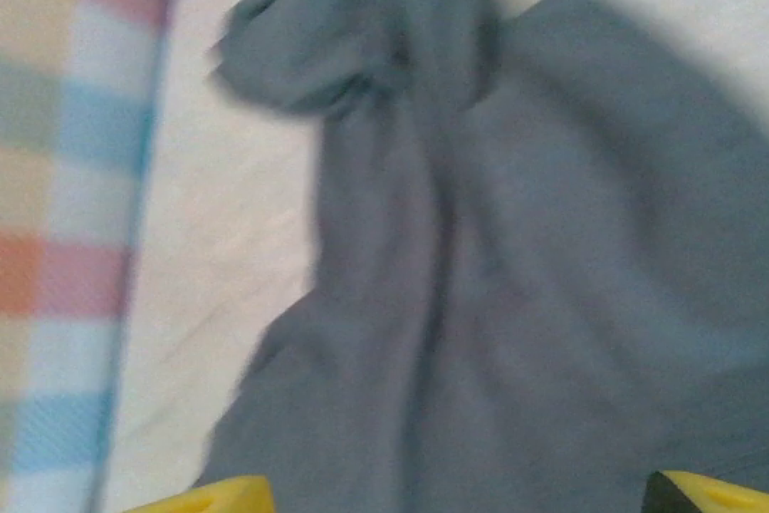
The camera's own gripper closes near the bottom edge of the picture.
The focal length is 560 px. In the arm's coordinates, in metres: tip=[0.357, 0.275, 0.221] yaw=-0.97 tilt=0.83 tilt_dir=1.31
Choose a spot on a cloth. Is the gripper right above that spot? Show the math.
Cloth: at (570, 305)
Going straight down, the gripper lands at: (714, 416)
Gap right in the image ~ -0.069 m
Gap up in the image ~ 0.057 m
Image right, in the arm's axes = (cos(yaw), sin(yaw)) = (cos(-0.97), sin(-0.97)) = (0.565, -0.825)
Image up, in the arm's axes = (-sin(yaw), cos(yaw)) = (0.825, 0.565)
Move = gap right * image right + gap up * image up = -0.069 * (0.565, -0.825) + 0.057 * (0.825, 0.565) = (0.008, 0.089) m
New position = tip + move = (0.357, 0.275) + (0.008, 0.089) = (0.365, 0.364) m
Length of the move = sqrt(0.008**2 + 0.089**2) = 0.089 m
Lined up (within 0.02 m)? 0.089 >= 0.02, so no
